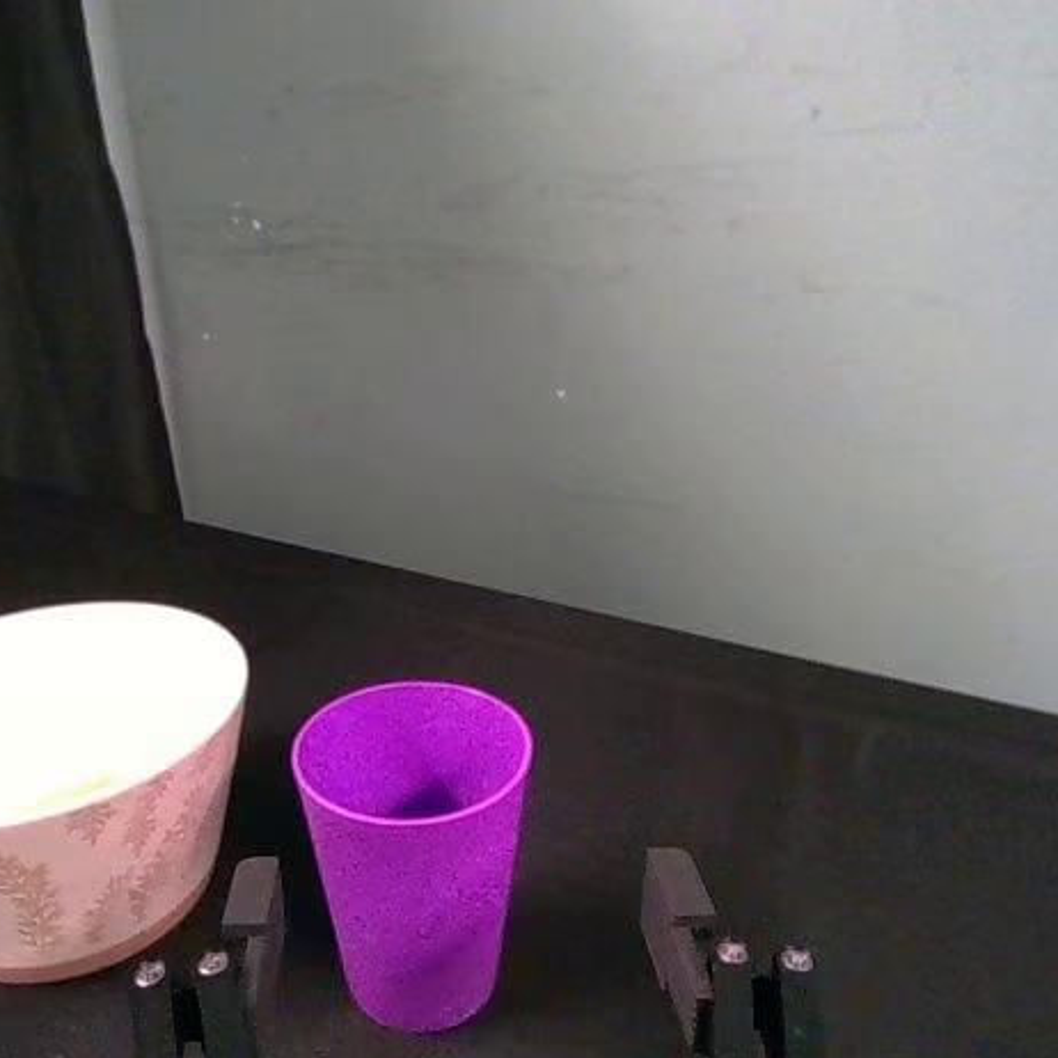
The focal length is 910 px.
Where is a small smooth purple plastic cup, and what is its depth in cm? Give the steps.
Pixel: (411, 772)
Edge pixels: (370, 1015), (423, 683)
Span in the image = √((423 − 370)² + (1015 − 683)²) = 336 px
Actual span ≈ 9.7 cm
Distance from the camera = focal length × actual span / span in the image = 910 × 9.7 / 336 = 26.3 cm
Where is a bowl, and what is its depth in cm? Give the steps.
Pixel: (24, 772)
Edge pixels: (20, 612), (20, 981)
Span in the image = 981 − 612 = 369 px
Actual span ≈ 12.7 cm
Distance from the camera = focal length × actual span / span in the image = 910 × 12.7 / 369 = 31.3 cm
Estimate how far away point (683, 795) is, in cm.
34.9
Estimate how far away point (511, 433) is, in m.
0.801
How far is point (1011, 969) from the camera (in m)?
0.272
